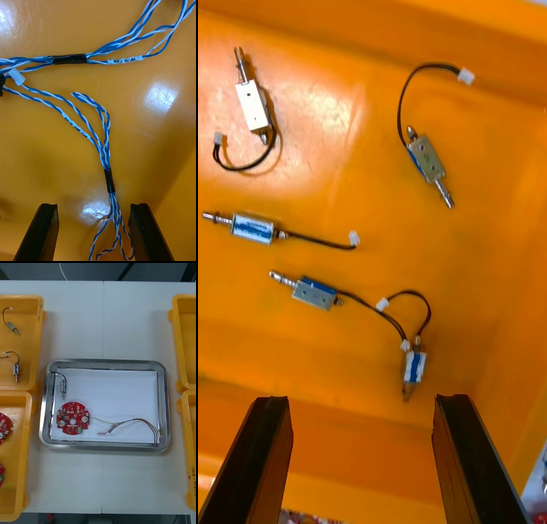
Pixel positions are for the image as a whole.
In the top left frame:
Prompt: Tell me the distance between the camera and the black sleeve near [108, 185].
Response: 11.5 centimeters

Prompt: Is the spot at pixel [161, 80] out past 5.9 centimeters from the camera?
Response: yes

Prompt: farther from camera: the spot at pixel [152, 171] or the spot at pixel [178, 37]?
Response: the spot at pixel [152, 171]

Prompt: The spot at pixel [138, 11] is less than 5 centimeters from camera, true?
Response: no

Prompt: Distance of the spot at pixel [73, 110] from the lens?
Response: 10.0 centimeters

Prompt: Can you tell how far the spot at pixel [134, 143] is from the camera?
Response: 11.1 centimeters

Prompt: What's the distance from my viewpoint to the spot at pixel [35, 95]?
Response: 9.5 centimeters

